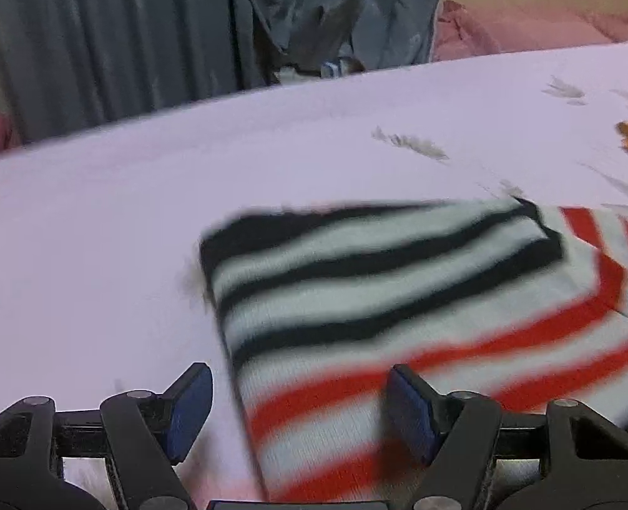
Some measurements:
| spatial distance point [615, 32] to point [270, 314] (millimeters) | 2169 |
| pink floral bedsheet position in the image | [52, 230] |
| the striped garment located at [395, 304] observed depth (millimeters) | 212 |
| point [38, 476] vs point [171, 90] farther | point [171, 90] |
